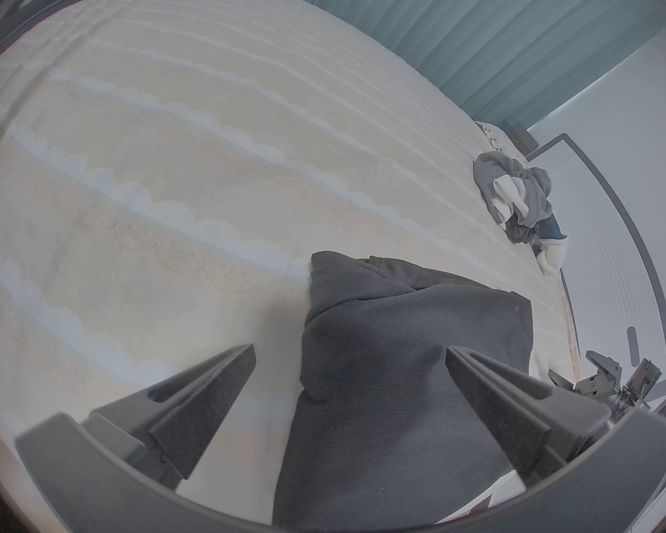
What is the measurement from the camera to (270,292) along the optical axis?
11.2cm

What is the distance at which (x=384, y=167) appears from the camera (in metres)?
0.204

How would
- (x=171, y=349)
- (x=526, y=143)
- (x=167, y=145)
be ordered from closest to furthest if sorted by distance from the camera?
(x=171, y=349)
(x=167, y=145)
(x=526, y=143)

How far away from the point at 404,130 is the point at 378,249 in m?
0.245

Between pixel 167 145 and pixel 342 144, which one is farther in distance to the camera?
pixel 342 144

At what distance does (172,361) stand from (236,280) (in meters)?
0.051

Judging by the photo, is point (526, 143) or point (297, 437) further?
point (526, 143)

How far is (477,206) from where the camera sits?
0.308 metres

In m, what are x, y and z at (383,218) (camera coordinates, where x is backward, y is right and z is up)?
(-0.174, 0.043, 0.042)

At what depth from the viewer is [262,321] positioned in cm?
10.5

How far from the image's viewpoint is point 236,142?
13.0cm

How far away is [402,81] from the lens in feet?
1.421

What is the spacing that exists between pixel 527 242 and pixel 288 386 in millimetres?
671

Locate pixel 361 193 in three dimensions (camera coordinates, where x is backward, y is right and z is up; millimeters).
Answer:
(-171, 24, 63)

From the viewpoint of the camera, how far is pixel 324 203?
14.9cm

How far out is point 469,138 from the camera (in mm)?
543

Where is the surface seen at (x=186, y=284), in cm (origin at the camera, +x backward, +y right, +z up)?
(-9.3, -7.3, -1.0)

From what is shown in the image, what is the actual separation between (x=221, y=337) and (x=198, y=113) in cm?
16.1

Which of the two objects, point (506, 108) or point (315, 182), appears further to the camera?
point (506, 108)

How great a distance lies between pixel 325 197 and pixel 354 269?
0.220 ft

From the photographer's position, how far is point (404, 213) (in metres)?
0.191

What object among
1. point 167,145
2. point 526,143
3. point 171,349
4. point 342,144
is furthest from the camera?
point 526,143

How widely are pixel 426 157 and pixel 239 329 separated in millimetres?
324
